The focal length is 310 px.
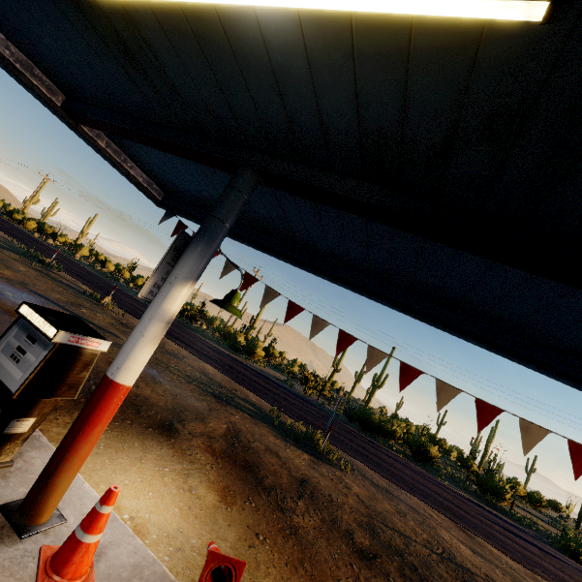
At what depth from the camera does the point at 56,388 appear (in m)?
3.11

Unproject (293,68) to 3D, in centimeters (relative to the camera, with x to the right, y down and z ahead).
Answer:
(2, -154, 215)

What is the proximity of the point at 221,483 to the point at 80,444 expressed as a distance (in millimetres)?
3196

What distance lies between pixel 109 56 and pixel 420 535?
1084 centimetres

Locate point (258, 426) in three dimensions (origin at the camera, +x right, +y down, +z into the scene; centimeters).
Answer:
(-100, 411, 935)

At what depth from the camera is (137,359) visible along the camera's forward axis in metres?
2.96

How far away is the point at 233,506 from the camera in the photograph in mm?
4837

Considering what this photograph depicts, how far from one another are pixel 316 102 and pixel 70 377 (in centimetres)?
349

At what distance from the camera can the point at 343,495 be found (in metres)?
7.57

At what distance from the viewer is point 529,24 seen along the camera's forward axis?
1.34 m

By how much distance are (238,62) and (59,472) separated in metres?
3.76

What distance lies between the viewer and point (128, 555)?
2.93 m

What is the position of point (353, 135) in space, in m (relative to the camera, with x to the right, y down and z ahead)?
(0.49, -1.21, 2.43)

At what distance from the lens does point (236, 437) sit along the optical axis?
765 centimetres

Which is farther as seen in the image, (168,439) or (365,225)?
(168,439)

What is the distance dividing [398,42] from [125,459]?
572 centimetres

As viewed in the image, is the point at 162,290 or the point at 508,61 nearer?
the point at 508,61

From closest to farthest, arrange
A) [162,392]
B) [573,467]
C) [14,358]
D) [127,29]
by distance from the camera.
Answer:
[127,29]
[14,358]
[573,467]
[162,392]

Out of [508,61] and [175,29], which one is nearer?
[508,61]

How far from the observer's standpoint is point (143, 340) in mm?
2968

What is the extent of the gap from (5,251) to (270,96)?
1979 centimetres

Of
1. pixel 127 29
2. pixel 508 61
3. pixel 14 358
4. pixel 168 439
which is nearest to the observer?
pixel 508 61

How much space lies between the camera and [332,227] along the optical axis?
410cm
